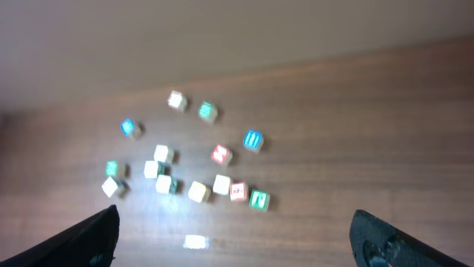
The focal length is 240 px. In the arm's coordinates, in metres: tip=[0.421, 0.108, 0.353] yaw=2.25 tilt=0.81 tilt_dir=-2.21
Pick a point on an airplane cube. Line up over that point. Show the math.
Airplane cube: pixel (223, 181)
Spot straight below the gripper: (287, 221)
Gap right in the picture ≈ -0.117 m
Gap up in the picture ≈ 0.073 m
Picture right, in the arm's axes = (cos(yaw), sin(yaw)) = (cos(2.25), sin(2.25)) = (-0.628, 0.778)
Picture up, in the arm's axes = (-sin(yaw), cos(yaw)) = (-0.778, -0.628)
Move = gap right × picture right + gap up × picture up = -0.117 × (-0.628, 0.778) + 0.073 × (-0.778, -0.628) = (0.017, -0.137) m
Goal = tip + move = (0.421, 0.108) + (0.017, -0.137) = (0.438, -0.029) m
Length of the move = √(0.017² + (-0.137)²) = 0.138 m
Lined up already (within 0.02 m)? 0.138 ≥ 0.02, so no
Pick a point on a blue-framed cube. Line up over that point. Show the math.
Blue-framed cube: pixel (254, 136)
Spot straight below the gripper: (287, 221)
Gap right in the picture ≈ -0.054 m
Gap up in the picture ≈ 0.159 m
Picture right, in the arm's axes = (cos(yaw), sin(yaw)) = (cos(2.25), sin(2.25)) = (-0.628, 0.778)
Picture up, in the arm's axes = (-sin(yaw), cos(yaw)) = (-0.778, -0.628)
Move = gap right × picture right + gap up × picture up = -0.054 × (-0.628, 0.778) + 0.159 × (-0.778, -0.628) = (-0.090, -0.142) m
Goal = tip + move = (0.421, 0.108) + (-0.090, -0.142) = (0.331, -0.034) m
Length of the move = √((-0.090)² + (-0.142)²) = 0.168 m
Lined up already (within 0.02 m)? 0.168 ≥ 0.02, so no
